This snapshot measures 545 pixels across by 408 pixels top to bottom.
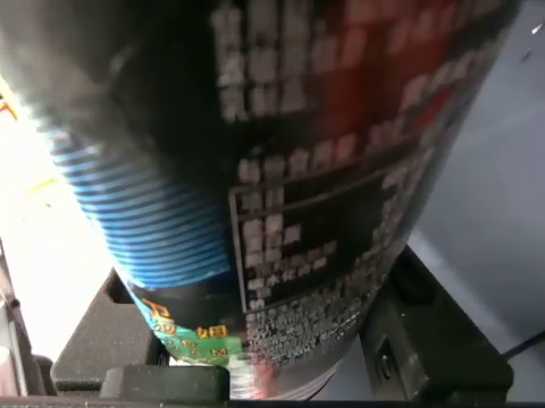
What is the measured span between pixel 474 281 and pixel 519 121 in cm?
14.9

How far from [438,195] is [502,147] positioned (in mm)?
67

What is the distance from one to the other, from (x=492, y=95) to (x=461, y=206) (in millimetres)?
124

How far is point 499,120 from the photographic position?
30.7cm

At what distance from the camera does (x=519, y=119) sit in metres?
0.306

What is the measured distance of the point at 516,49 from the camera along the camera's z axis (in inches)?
12.03

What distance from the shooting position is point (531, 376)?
198 millimetres

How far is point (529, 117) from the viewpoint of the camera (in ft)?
1.004

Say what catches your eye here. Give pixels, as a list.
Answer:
- can (270,170)

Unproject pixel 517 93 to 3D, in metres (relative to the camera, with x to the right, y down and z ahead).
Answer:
(0.193, -0.088, 0.317)

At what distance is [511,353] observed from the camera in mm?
205

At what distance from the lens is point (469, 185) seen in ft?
0.893

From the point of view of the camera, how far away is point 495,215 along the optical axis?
256 mm

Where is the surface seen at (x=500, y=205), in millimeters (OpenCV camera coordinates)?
(148, 1, 260)
